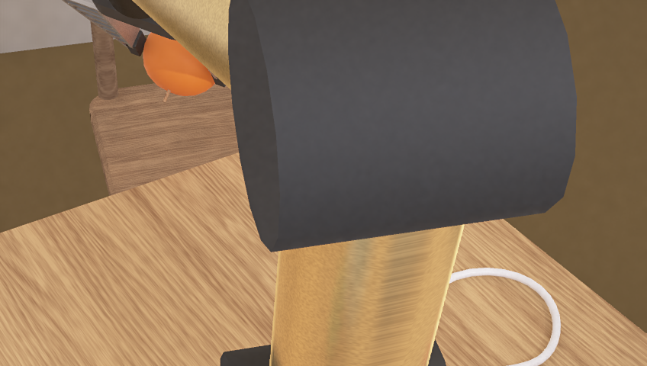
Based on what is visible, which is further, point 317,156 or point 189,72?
point 189,72

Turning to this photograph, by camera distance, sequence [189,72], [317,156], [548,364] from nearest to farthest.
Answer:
1. [317,156]
2. [548,364]
3. [189,72]

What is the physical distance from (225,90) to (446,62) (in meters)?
1.519

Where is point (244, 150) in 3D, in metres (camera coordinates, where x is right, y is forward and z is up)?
(-0.026, 0.441, 0.011)

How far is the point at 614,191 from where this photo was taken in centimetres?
248.9

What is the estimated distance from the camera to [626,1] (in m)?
3.116

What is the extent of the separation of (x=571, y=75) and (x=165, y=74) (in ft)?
2.155

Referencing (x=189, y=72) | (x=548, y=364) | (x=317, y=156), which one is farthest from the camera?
(x=189, y=72)

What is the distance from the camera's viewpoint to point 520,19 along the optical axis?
394mm

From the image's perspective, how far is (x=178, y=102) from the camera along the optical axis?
1.865 m

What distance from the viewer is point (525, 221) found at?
7.916 ft

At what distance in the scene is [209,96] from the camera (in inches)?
73.94

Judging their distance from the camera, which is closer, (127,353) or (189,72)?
(127,353)

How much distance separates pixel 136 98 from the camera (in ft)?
6.144

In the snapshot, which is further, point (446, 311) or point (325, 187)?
point (446, 311)

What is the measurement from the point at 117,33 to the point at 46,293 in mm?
198

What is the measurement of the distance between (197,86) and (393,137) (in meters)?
0.657

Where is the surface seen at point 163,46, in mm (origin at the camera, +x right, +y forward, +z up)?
(-120, 1015, 102)

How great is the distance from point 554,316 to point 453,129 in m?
0.548

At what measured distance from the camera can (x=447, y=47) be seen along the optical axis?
38.7cm

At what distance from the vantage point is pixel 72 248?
3.214 ft

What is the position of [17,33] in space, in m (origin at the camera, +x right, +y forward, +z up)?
(-0.656, 2.893, 0.320)

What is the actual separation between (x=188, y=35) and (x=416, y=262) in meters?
0.137
